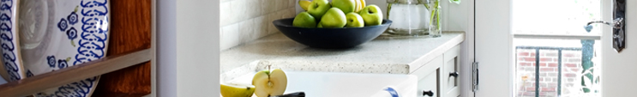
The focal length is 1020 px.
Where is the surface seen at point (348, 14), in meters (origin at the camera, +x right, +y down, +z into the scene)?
(0.09, -0.10, 3.04)

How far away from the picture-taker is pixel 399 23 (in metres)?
3.42

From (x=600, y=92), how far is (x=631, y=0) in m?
0.35

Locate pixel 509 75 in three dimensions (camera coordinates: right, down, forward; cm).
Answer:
(67, 9, 360)

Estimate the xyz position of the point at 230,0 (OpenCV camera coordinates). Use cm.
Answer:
(-26, -14, 297)

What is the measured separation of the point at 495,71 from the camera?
360cm

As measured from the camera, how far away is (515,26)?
3.57 m

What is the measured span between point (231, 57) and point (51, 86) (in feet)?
5.95

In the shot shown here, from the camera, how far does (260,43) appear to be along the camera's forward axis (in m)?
3.19

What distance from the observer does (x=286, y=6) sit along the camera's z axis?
3595mm

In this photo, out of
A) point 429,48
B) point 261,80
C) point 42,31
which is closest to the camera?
point 42,31

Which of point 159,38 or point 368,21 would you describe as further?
point 368,21

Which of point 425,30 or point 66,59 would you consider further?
point 425,30

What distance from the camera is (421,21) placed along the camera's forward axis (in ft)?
11.2

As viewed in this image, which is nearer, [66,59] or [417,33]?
[66,59]

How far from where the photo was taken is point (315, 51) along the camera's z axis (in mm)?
2989

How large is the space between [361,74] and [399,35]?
28.4 inches

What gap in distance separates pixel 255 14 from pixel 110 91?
2.04 m

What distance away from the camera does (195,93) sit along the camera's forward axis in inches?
51.1

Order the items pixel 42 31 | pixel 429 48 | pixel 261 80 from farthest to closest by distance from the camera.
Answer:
pixel 429 48 > pixel 261 80 > pixel 42 31

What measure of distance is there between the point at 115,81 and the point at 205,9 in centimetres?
16

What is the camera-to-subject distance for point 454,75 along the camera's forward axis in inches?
135

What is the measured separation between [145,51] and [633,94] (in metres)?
2.69
